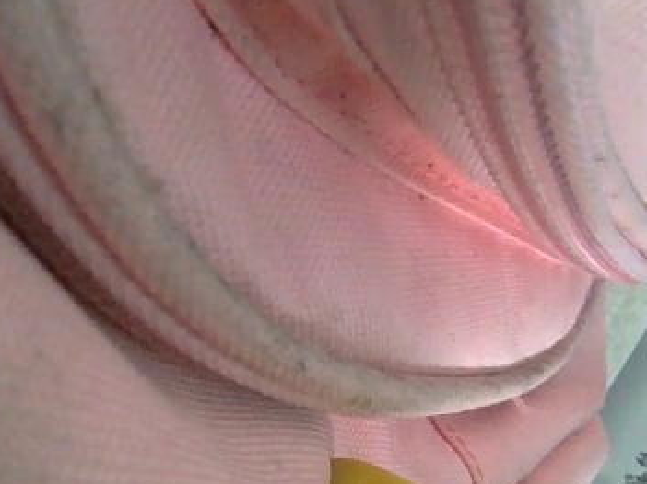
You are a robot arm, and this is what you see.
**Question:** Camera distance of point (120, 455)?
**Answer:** Around 5.2 cm.

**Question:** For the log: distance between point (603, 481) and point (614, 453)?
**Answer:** I'd say 3.0 cm.

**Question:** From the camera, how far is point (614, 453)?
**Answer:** Maybe 73.8 cm.

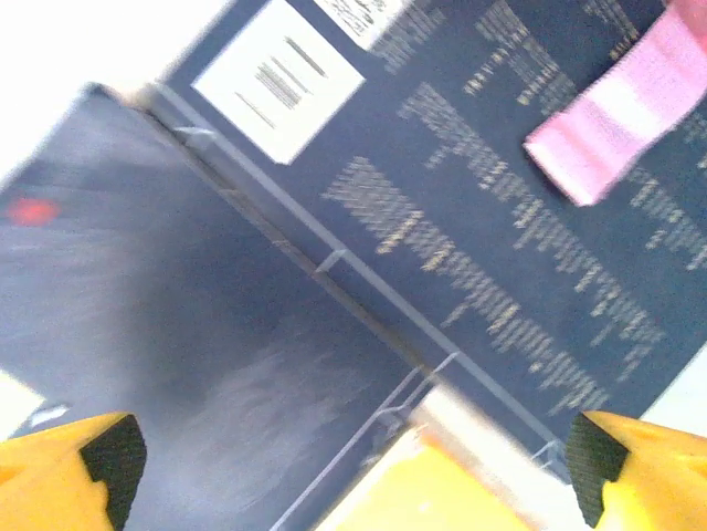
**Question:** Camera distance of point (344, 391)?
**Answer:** Around 13.3 cm.

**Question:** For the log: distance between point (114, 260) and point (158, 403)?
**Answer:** I'd say 4.2 cm.

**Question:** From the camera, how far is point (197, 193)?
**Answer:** Maybe 11.7 cm.

